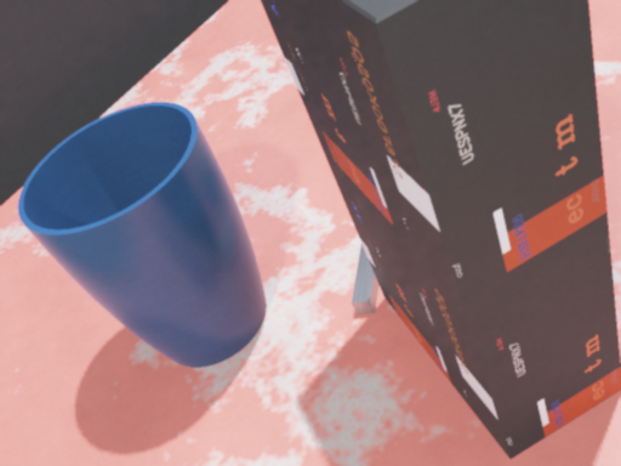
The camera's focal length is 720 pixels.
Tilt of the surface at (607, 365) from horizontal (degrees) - 90 degrees
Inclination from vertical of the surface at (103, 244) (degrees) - 1 degree
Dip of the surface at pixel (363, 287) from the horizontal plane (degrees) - 0 degrees
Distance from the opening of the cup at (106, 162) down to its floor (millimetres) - 123 millimetres
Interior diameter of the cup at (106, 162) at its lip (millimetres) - 91 millimetres
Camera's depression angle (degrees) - 40 degrees
